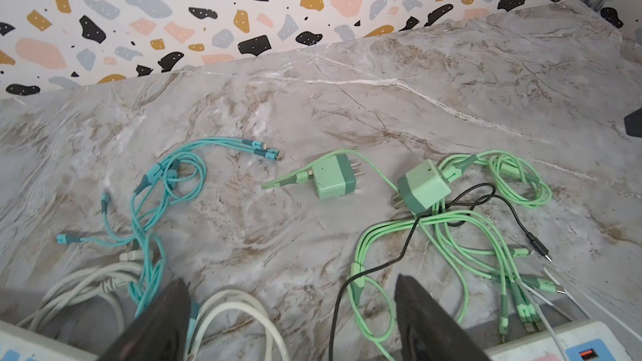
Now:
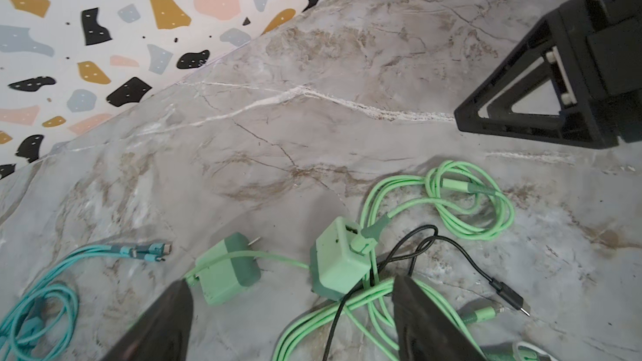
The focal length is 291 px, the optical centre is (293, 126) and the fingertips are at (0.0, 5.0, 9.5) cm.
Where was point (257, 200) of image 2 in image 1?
[353, 143]
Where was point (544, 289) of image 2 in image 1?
[563, 250]
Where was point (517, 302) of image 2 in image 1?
[544, 251]
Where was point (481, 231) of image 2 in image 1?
[525, 200]
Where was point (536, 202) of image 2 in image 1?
[566, 198]
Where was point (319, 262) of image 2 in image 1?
[410, 183]
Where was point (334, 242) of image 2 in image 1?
[427, 170]
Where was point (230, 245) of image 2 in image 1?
[340, 159]
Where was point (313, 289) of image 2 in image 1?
[394, 206]
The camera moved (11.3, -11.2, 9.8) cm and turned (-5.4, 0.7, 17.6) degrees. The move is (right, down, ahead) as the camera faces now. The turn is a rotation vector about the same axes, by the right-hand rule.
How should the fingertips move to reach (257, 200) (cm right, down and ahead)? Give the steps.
In image 1: (353, 143)
Lens distortion: small
Without the rotation = (353, 143) rotated by (5.4, -0.7, -17.6) degrees = (348, 98)
Disparity in y = 98 - 200 = -102 px
Pixels from centre = 98 - 126 = -28 px
Depth = (focal length * move down - pixels from centre * move ahead) / disparity = (291 * (-11.2) - (-28) * 9.8) / (-102) = (-3259.2 - (-274.4)) / (-102) = -2984.8 / (-102) = 29.3 cm
Right of the camera ~ -3.7 cm
Down from the camera ~ 6.9 cm
Offset = (right, down, depth) - fingertips = (-3.7, 6.9, 29.3) - (0.0, 5.0, 9.5) = (-3.7, 1.9, 19.8) cm
Between the fingers? no
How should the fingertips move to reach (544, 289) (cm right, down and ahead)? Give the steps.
In image 1: (563, 250)
Lens distortion: small
Without the rotation = (563, 250) rotated by (5.4, -0.7, -17.6) degrees = (571, 135)
Disparity in y = 135 - 289 = -154 px
Pixels from centre = 135 - 126 = 9 px
Depth = (focal length * move down - pixels from centre * move ahead) / disparity = (291 * (-11.2) - 9 * 9.8) / (-154) = (-3259.2 - 88.2) / (-154) = -3347.4 / (-154) = 21.7 cm
Right of the camera ~ 18.8 cm
Down from the camera ~ 11.3 cm
Offset = (right, down, depth) - fingertips = (18.8, 11.3, 21.7) - (0.0, 5.0, 9.5) = (18.8, 6.3, 12.2) cm
Between the fingers? no
